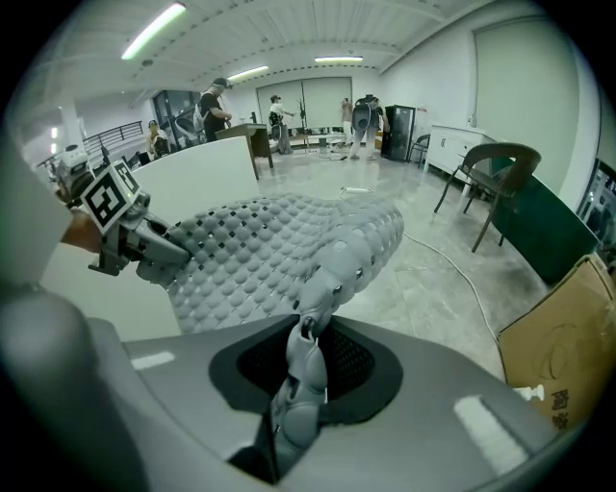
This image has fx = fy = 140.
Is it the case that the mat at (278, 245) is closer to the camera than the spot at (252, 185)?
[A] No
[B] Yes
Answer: [B] Yes
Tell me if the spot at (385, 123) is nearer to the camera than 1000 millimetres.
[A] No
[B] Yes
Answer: [A] No
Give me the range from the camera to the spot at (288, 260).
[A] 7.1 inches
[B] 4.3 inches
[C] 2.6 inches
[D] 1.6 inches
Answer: [A] 7.1 inches
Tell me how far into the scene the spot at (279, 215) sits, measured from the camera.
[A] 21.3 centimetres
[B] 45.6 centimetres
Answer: [A] 21.3 centimetres
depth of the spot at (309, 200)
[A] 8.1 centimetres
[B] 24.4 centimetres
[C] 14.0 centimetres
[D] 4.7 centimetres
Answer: [B] 24.4 centimetres
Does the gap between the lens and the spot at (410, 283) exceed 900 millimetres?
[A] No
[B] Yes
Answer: [A] No
